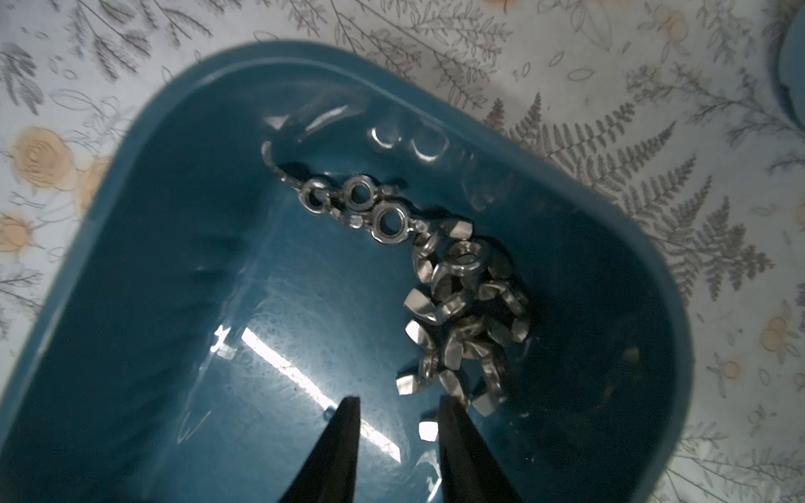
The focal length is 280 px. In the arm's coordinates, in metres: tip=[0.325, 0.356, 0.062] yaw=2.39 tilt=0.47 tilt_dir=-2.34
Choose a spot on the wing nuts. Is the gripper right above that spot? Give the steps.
Wing nuts: pixel (461, 300)
Going straight down, the gripper lands at: (399, 363)
Gap right in the image ≈ 0.027 m
Gap up in the image ≈ 0.032 m
Image right, in the arm's axes = (cos(yaw), sin(yaw)) = (cos(2.39), sin(2.39)) = (-0.731, 0.683)
Image up, in the arm's axes = (-sin(yaw), cos(yaw)) = (-0.683, -0.731)
Move = gap right × image right + gap up × image up = 0.027 × (-0.731, 0.683) + 0.032 × (-0.683, -0.731) = (-0.042, -0.005) m
Target = tip + move = (0.325, 0.356) + (-0.042, -0.005) = (0.283, 0.351) m
Length of the move = √((-0.042)² + (-0.005)²) = 0.042 m
Lined up (within 0.02 m)? 0.042 ≥ 0.02, so no
